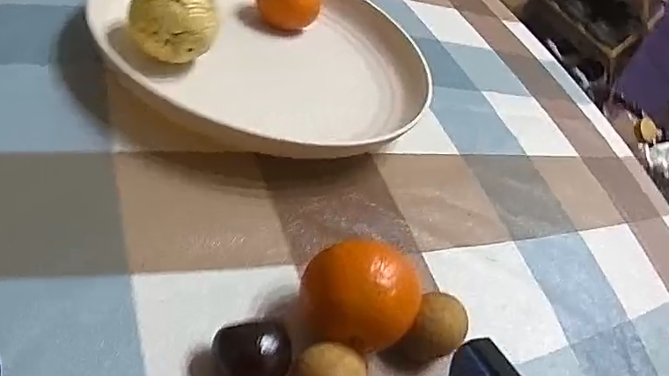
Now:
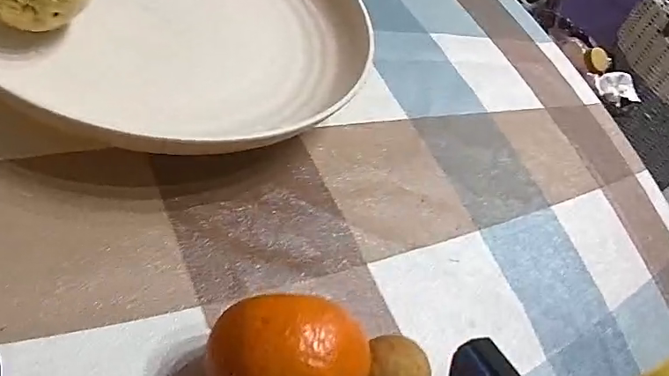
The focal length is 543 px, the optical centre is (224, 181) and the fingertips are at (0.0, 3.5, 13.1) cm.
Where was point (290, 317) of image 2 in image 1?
[365, 251]
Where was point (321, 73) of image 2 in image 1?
[391, 109]
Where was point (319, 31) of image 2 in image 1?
[389, 79]
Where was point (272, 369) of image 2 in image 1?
[350, 283]
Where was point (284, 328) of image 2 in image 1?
[360, 257]
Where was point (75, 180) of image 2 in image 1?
[200, 170]
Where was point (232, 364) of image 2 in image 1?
[319, 282]
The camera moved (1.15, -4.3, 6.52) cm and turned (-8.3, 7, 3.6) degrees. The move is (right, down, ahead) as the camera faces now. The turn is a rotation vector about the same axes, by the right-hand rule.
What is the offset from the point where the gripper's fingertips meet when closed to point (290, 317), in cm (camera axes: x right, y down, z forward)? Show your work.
Match in image 1: (365, 251)
Lens distortion: small
With the camera's turn undone = (365, 251) rotated by (8.3, -7, -3.6) degrees = (297, 165)
Parallax in y = 165 − 317 = -152 px
Pixels from centre = 165 − 181 = -16 px
Depth = (focal length × move down − pixels from centre × move ahead) ÷ parallax = (543 × (-4.3) − (-16) × 6.52) ÷ (-152) = (-2334.9 − (-104.32)) ÷ (-152) = -2230.58 ÷ (-152) = 14.7 cm
Right of the camera ≈ 1.9 cm
Down from the camera ≈ 3.8 cm
Offset = (right, down, depth) − fingertips = (1.9, 3.8, 14.7) − (0.0, 3.5, 13.1) = (1.9, 0.3, 1.6) cm
Is that point where the fingertips would close? maybe
